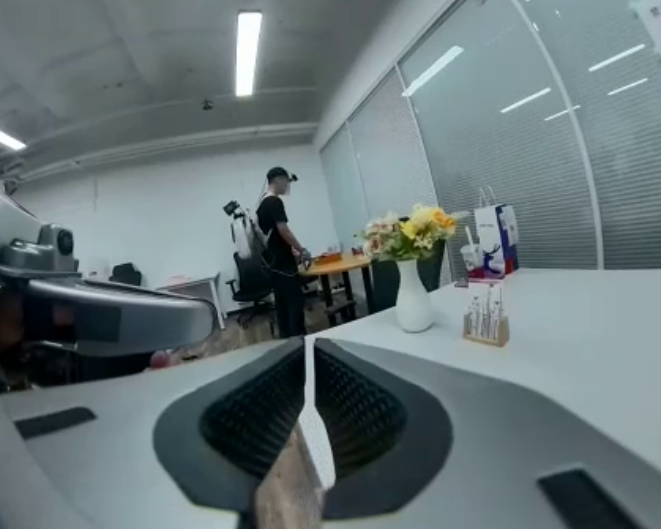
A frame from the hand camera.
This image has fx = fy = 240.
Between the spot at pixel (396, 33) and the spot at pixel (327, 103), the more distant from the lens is the spot at pixel (327, 103).
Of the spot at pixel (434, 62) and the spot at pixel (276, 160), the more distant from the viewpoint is the spot at pixel (276, 160).
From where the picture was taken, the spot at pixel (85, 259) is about 275 centimeters away.
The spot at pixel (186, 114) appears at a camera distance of 304 centimeters.
